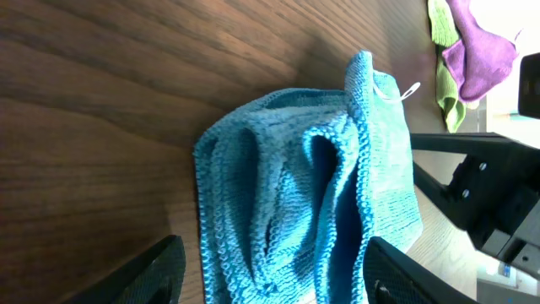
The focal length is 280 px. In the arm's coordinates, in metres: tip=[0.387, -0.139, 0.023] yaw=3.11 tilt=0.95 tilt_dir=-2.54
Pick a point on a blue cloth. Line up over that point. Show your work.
Blue cloth: pixel (305, 156)
Spot straight below the gripper: (253, 245)
Offset right in the image ≈ 0.012 m
Offset up in the image ≈ 0.032 m
Image right, in the arm's axes = (cos(yaw), sin(yaw)) = (cos(3.11), sin(3.11)) = (-1.000, 0.032)
Image up, in the arm's axes = (-sin(yaw), cos(yaw)) = (-0.032, -1.000)
Move = offset right * image right + offset up * image up = 0.012 * (-1.000, 0.032) + 0.032 * (-0.032, -1.000) = (-0.013, -0.032) m
Goal = tip + move = (0.387, -0.139) + (-0.013, -0.032) = (0.374, -0.171) m
Distance to move = sqrt((-0.013)^2 + (-0.032)^2) = 0.035 m
Lined up before moving (within 0.02 m)? 0.035 >= 0.02, so no
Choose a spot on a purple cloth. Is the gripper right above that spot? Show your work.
Purple cloth: pixel (481, 56)
Spot straight below the gripper: (253, 245)
Offset right in the image ≈ 0.391 m
Offset up in the image ≈ 0.180 m
Image right, in the arm's axes = (cos(yaw), sin(yaw)) = (cos(3.11), sin(3.11)) = (-1.000, 0.032)
Image up, in the arm's axes = (-sin(yaw), cos(yaw)) = (-0.032, -1.000)
Move = offset right * image right + offset up * image up = 0.391 * (-1.000, 0.032) + 0.180 * (-0.032, -1.000) = (-0.397, -0.167) m
Goal = tip + move = (0.387, -0.139) + (-0.397, -0.167) = (-0.010, -0.306) m
Distance to move = sqrt((-0.397)^2 + (-0.167)^2) = 0.431 m
Lined up (within 0.02 m)? 0.431 >= 0.02, so no
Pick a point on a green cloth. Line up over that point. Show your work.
Green cloth: pixel (445, 36)
Spot straight below the gripper: (253, 245)
Offset right in the image ≈ 0.372 m
Offset up in the image ≈ 0.213 m
Image right, in the arm's axes = (cos(yaw), sin(yaw)) = (cos(3.11), sin(3.11)) = (-1.000, 0.032)
Image up, in the arm's axes = (-sin(yaw), cos(yaw)) = (-0.032, -1.000)
Move = offset right * image right + offset up * image up = 0.372 * (-1.000, 0.032) + 0.213 * (-0.032, -1.000) = (-0.379, -0.201) m
Goal = tip + move = (0.387, -0.139) + (-0.379, -0.201) = (0.008, -0.340) m
Distance to move = sqrt((-0.379)^2 + (-0.201)^2) = 0.429 m
Lined up before moving (within 0.02 m)? 0.429 >= 0.02, so no
